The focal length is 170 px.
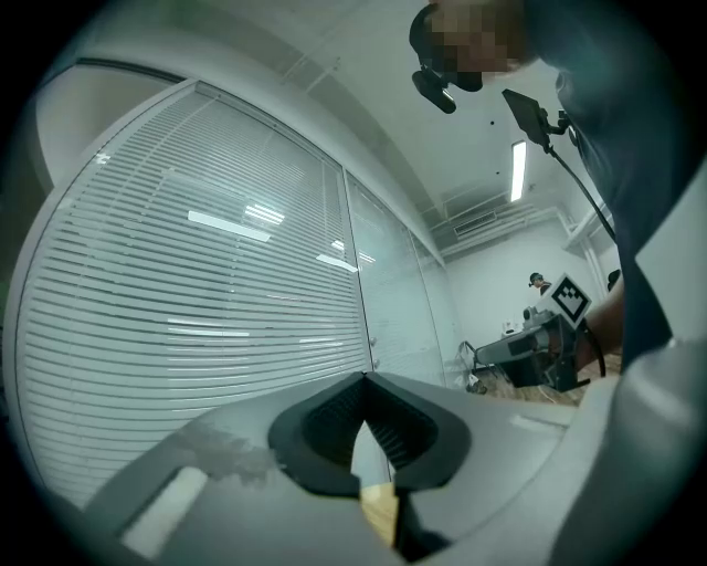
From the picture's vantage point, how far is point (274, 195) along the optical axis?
608 millimetres

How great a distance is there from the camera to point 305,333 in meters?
0.53

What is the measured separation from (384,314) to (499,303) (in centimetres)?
342.9

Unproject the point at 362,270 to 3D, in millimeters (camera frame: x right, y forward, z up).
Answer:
(38, 894, 72)

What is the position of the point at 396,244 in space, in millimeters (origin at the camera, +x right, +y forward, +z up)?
(360, 1455, 349)

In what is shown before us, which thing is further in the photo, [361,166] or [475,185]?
[475,185]

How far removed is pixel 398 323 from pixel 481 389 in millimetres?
2390

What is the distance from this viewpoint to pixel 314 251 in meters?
0.69

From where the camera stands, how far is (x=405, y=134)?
1.67m

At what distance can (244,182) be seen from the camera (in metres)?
0.51

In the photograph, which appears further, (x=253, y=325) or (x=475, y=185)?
(x=475, y=185)

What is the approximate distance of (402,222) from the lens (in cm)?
187.1

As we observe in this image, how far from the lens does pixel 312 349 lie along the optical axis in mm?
527

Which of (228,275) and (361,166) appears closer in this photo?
(228,275)

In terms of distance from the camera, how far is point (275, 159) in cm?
66.9

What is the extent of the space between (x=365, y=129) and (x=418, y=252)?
1.74m

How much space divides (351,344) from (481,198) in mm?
3779
